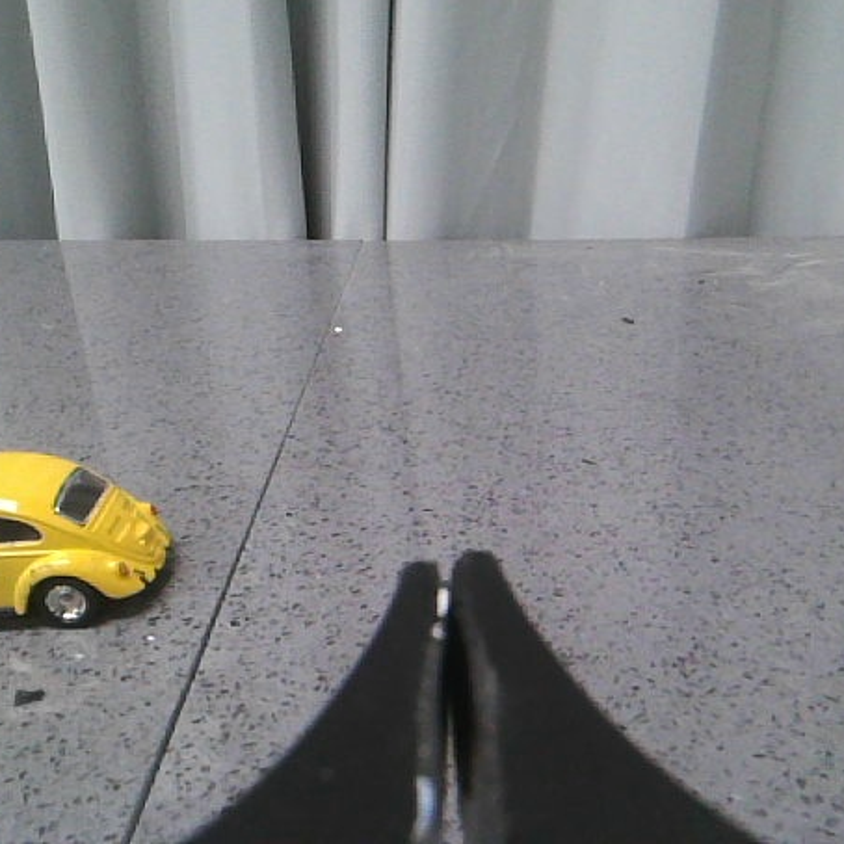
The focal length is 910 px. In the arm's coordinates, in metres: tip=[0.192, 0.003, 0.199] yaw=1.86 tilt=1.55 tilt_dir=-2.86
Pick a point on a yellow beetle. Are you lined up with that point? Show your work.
Yellow beetle: pixel (4, 538)
Where the gripper would land, going straight down: below the image
Gap right in the image ≈ -0.132 m
Gap up in the image ≈ 0.130 m
Image right, in the arm's axes = (cos(yaw), sin(yaw)) = (cos(1.86), sin(1.86)) = (-0.285, 0.958)
Image up, in the arm's axes = (-sin(yaw), cos(yaw)) = (-0.958, -0.285)
Move = gap right × image right + gap up × image up = -0.132 × (-0.285, 0.958) + 0.130 × (-0.958, -0.285) = (-0.087, -0.164) m
Goal = tip + move = (0.192, 0.003) + (-0.087, -0.164) = (0.105, -0.161) m
Distance to move = √((-0.087)² + (-0.164)²) = 0.186 m
Lined up (within 0.02 m)? 0.186 ≥ 0.02, so no
